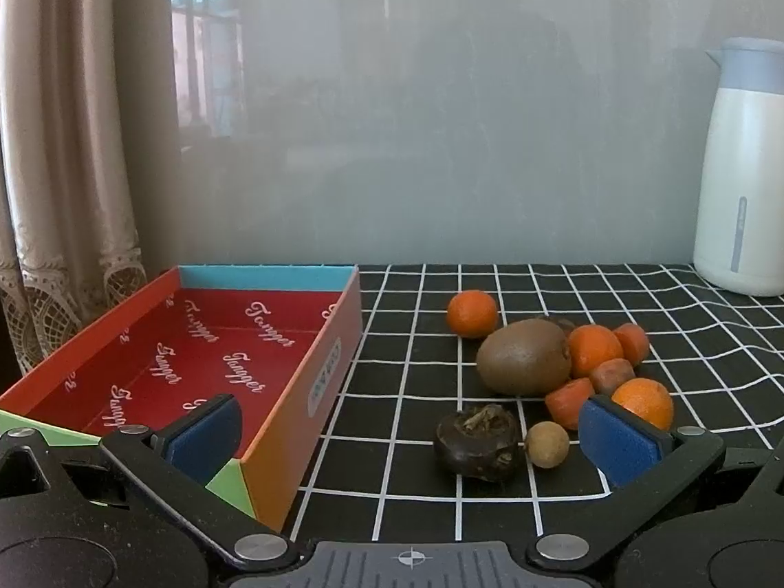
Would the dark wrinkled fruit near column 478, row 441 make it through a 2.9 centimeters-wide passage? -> No
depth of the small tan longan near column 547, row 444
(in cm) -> ~25.2 centimeters
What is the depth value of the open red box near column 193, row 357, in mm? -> ~376 millimeters
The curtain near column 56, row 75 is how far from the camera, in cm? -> ~49.0 centimeters
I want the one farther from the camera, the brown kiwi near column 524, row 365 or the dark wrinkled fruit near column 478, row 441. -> The brown kiwi
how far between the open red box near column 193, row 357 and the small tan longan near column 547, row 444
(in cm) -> ~27.3 centimeters
